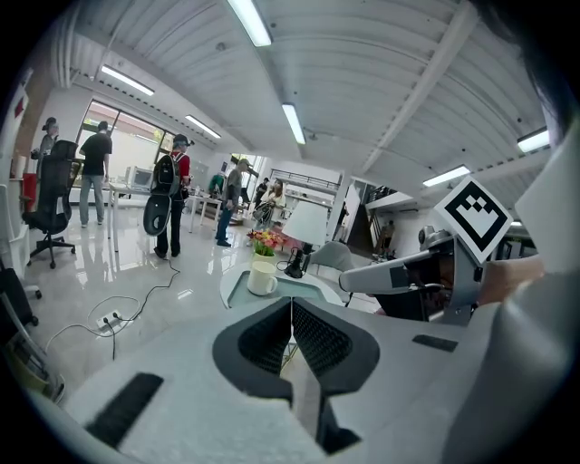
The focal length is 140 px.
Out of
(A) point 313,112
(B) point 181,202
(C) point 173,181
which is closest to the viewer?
(C) point 173,181

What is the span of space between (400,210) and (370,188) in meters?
1.735

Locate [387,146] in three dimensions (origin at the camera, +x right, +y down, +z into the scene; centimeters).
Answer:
(183.5, -160.2, 200.9)

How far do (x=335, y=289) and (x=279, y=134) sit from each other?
3.655m

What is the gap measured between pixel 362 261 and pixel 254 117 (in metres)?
4.873

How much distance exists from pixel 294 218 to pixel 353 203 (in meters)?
5.659

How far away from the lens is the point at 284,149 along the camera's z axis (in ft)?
12.951

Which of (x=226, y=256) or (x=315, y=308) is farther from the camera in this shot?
(x=226, y=256)

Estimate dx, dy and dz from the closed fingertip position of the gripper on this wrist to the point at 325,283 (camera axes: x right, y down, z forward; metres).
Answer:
(0.331, 0.433, 1.109)

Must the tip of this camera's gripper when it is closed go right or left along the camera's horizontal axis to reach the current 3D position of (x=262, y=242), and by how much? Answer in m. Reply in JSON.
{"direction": "left", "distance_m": 0.126}

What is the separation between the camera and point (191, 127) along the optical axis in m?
3.194

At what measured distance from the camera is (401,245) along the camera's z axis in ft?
16.238

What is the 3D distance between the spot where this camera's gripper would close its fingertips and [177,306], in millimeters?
1317

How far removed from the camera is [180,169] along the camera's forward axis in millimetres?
1233

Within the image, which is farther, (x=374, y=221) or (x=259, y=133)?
(x=374, y=221)

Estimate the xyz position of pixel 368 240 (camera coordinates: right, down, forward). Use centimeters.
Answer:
(355.1, 41.5, 569.1)

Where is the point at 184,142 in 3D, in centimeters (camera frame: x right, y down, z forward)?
(-128.8, -108.9, 125.9)

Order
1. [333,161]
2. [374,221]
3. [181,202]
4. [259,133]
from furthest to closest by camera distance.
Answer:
[374,221]
[333,161]
[259,133]
[181,202]

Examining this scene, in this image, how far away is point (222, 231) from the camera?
2383mm

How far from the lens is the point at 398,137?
1.821 meters

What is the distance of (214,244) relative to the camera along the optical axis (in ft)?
7.752

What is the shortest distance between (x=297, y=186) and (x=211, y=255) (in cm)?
301.8

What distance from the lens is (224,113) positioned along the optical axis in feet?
8.184

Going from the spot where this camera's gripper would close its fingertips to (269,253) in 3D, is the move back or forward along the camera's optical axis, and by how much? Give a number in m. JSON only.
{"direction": "forward", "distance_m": 0.518}

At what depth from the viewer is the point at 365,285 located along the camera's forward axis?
0.127m

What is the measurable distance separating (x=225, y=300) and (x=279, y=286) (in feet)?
0.749

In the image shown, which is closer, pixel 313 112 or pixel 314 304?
pixel 314 304
